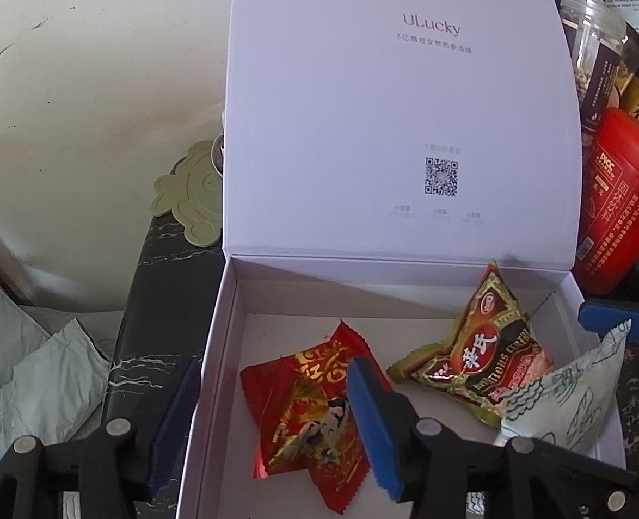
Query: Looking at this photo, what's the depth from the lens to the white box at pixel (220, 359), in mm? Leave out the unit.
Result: 147
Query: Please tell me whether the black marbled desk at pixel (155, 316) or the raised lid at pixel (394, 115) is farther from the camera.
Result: black marbled desk
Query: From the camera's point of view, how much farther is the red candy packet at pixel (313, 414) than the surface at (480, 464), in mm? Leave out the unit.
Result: 69
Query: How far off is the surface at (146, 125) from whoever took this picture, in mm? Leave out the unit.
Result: 321
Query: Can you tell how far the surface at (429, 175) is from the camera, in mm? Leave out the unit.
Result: 164
